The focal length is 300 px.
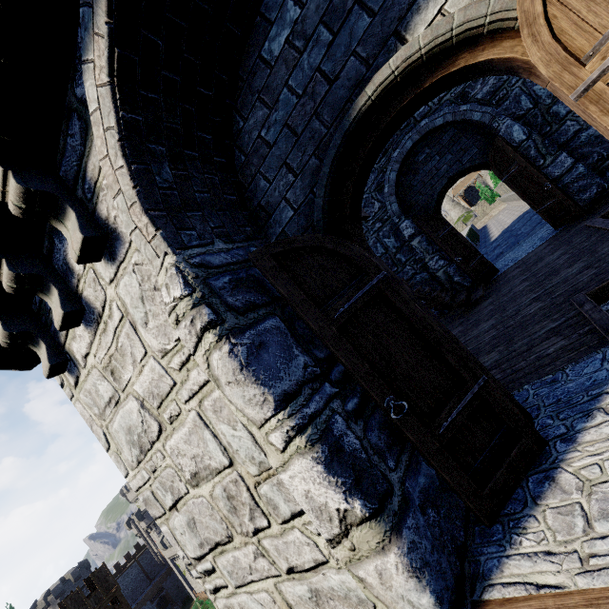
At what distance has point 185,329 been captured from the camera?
209cm

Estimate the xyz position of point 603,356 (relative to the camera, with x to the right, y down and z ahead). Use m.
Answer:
(2.67, 0.46, 2.72)

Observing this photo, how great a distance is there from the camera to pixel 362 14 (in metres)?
2.20

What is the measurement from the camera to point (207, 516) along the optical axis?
3.05m

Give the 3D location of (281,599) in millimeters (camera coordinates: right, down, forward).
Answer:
(-215, 2729, 2812)

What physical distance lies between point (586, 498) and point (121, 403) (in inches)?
156

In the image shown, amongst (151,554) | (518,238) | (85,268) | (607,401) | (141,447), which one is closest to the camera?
(607,401)

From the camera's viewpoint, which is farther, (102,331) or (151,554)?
(151,554)

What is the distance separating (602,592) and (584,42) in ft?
8.94

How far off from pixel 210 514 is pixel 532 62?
4.36 m

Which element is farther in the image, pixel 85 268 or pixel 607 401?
pixel 85 268

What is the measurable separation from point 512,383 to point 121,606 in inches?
1387

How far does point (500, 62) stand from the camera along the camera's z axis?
2.03m

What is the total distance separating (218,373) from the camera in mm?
2041

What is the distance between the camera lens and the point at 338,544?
1928mm

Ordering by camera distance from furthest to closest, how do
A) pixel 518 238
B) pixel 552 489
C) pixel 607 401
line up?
1. pixel 518 238
2. pixel 607 401
3. pixel 552 489

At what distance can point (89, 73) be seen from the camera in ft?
6.64

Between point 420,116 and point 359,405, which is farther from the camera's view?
point 420,116

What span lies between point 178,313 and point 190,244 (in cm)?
58

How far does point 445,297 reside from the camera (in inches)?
318

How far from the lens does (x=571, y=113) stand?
6668 millimetres

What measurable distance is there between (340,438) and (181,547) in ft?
9.92

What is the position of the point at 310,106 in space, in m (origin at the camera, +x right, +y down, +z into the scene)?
(0.05, -1.66, 2.55)
